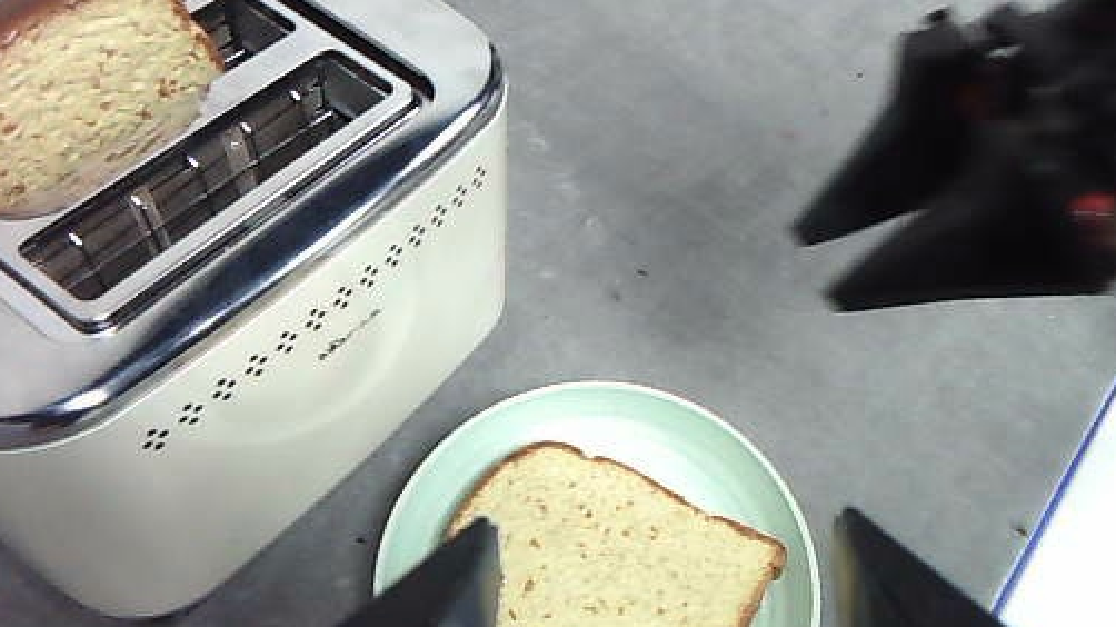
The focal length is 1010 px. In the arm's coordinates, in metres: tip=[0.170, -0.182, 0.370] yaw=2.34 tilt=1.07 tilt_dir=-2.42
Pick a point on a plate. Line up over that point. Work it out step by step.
Plate: pixel (674, 423)
Going straight down, the gripper lands: below the picture
Error right in the picture ~ 0.031 m
Error up in the picture ~ 0.242 m
Picture right, in the arm's axes = (cos(yaw), sin(yaw)) = (cos(2.34), sin(2.34)) = (-0.696, 0.718)
Picture up, in the arm's axes = (-sin(yaw), cos(yaw)) = (-0.718, -0.696)
Move = error right * picture right + error up * picture up = 0.031 * (-0.696, 0.718) + 0.242 * (-0.718, -0.696) = (-0.195, -0.146) m
Goal = tip + move = (0.170, -0.182) + (-0.195, -0.146) = (-0.025, -0.328) m
Length of the move = sqrt((-0.195)**2 + (-0.146)**2) = 0.244 m
Lined up already (within 0.02 m)? 0.244 >= 0.02, so no
